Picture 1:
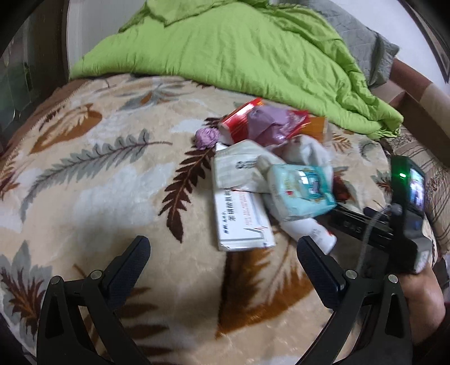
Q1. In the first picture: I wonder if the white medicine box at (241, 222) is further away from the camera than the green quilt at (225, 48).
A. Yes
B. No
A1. B.

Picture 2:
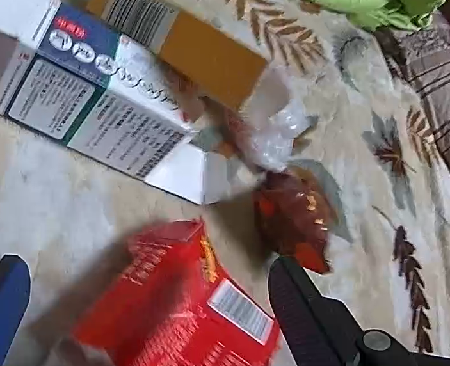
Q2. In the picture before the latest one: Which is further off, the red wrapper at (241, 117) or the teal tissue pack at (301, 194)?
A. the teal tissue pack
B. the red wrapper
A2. B.

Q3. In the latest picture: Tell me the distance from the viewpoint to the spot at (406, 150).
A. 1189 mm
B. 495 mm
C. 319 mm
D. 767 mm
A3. B.

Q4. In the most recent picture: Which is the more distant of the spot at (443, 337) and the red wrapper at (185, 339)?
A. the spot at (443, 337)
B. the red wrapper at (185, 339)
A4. A.

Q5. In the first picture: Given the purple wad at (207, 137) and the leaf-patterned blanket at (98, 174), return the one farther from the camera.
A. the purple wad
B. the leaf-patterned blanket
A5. A.

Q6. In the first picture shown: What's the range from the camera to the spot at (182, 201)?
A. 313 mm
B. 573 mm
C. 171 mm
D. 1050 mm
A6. C.

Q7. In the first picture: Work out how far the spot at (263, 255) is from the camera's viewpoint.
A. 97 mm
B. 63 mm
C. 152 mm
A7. C.

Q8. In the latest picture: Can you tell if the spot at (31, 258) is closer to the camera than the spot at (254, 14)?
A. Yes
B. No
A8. A.

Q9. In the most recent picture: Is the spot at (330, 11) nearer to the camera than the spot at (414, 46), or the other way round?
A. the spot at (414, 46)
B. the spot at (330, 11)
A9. B.

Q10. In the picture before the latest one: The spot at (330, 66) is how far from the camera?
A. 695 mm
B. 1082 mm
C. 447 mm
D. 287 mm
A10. C.

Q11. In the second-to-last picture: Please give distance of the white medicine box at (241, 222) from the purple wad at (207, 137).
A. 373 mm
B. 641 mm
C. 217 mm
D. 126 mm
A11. D.

